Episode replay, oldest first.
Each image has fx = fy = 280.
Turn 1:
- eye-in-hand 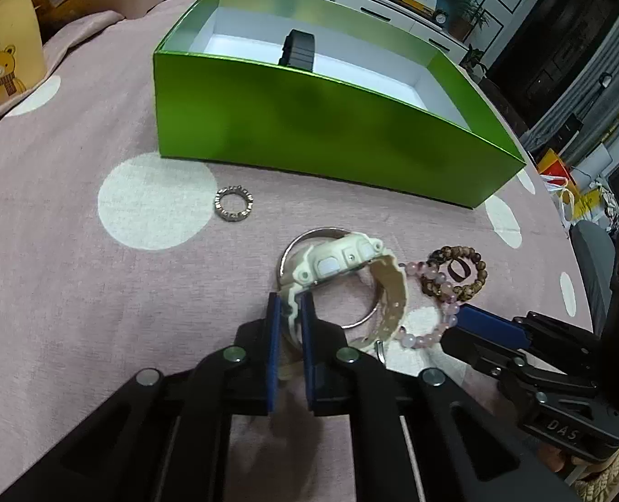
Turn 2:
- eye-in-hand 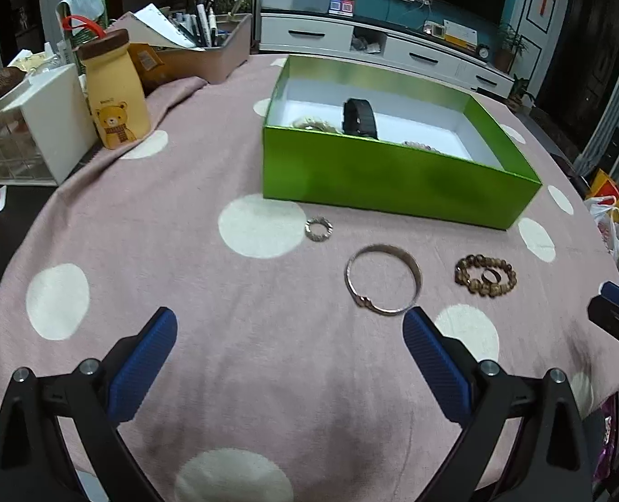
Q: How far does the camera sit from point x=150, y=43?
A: 26 centimetres
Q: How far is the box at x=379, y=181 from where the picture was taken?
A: 22 centimetres
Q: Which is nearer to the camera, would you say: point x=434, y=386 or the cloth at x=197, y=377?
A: Point x=434, y=386
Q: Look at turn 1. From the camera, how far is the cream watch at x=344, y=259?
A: 12 centimetres
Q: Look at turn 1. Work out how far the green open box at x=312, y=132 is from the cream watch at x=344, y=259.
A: 8 centimetres
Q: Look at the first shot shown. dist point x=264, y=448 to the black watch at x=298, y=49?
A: 25 centimetres
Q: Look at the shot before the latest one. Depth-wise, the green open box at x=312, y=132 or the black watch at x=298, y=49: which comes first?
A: The green open box
